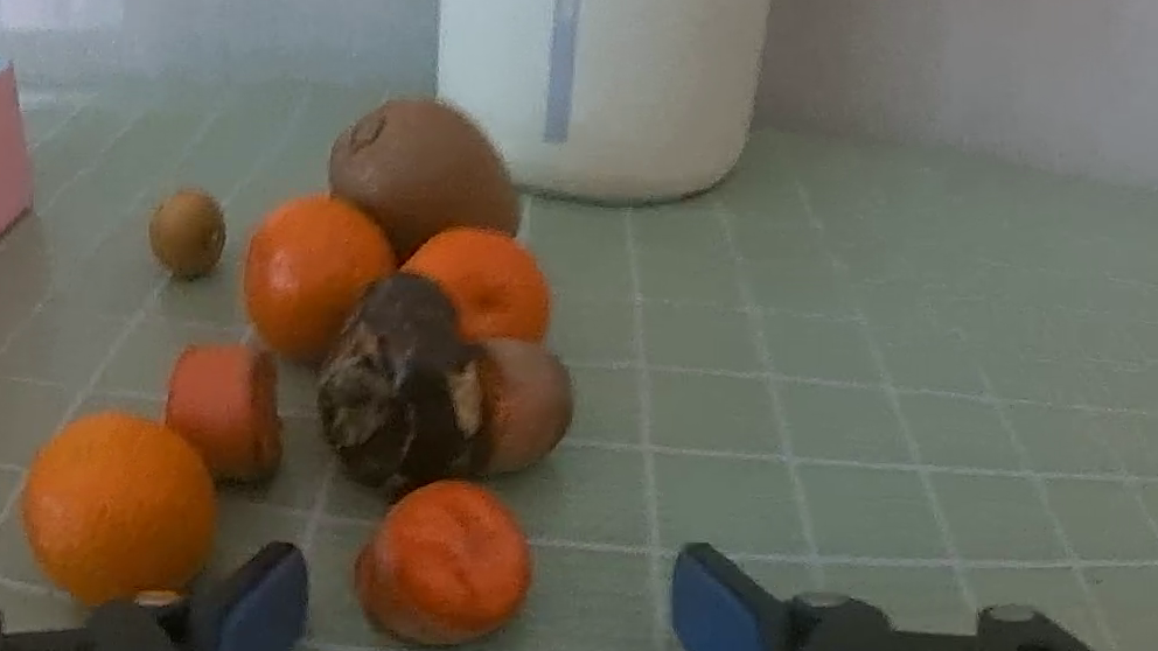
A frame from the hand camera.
Question: If you were moving the dark shrivelled fruit at [402, 398] instead, would you move it left or right, as the camera sees it, to put it dead centre?
Answer: right

Question: Would the dark shrivelled fruit at [402, 398] appear on the right or left if this photo were shown unmirrored?
Answer: left

Question: To push the small brown fruit at [187, 233] off the nearer of the photo's left and right edges, which side of it do I poke, left or right?
Answer: right

Question: Sweeping across the picture rightward, which of the small brown fruit at [187, 233] or the wrinkled orange fruit at [446, 575] gets touched first?
Answer: the small brown fruit

Question: A curtain is raised over the photo from its bottom edge. Which of the wrinkled orange fruit at [446, 575] or the small brown fruit at [187, 233] gets covered first?
Answer: the wrinkled orange fruit

Question: If the items were numbered upward starting from the bottom of the picture, which of the dark shrivelled fruit at [402, 398] or the small brown fruit at [187, 233] gets the larger number?
Answer: the small brown fruit

